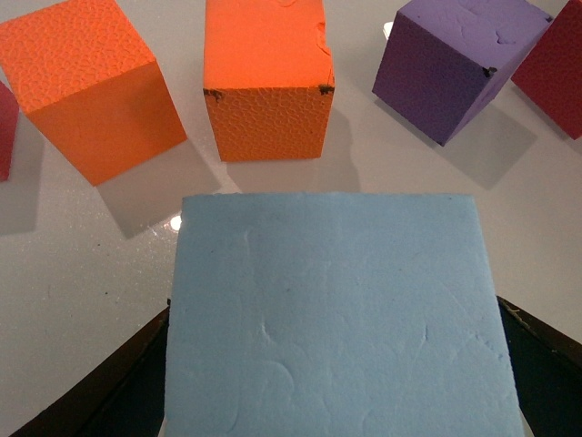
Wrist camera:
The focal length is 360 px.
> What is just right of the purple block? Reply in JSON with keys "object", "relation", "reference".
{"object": "red block", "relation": "right of", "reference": "purple block"}
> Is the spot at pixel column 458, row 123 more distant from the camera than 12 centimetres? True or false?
True.
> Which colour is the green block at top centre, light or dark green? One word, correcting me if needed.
Orange
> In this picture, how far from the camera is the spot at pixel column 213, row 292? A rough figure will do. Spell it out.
Seven centimetres.
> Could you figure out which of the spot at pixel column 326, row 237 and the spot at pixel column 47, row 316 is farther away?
The spot at pixel column 47, row 316.
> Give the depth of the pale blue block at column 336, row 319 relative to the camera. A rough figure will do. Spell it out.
Seven centimetres.
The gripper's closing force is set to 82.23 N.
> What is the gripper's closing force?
82.23 N
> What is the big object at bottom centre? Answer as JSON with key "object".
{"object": "pale blue block"}
